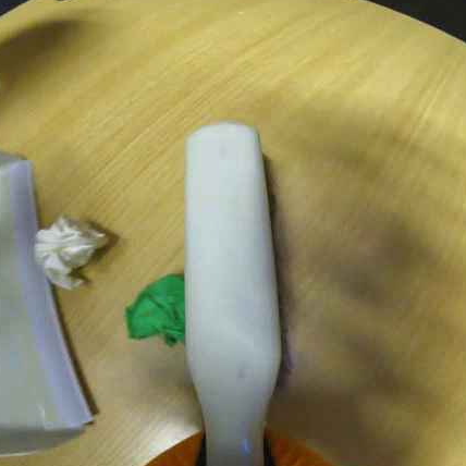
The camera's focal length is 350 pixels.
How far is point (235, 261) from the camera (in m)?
0.117
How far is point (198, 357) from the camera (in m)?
0.113
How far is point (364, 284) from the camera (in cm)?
17.4
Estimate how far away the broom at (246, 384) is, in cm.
11.5
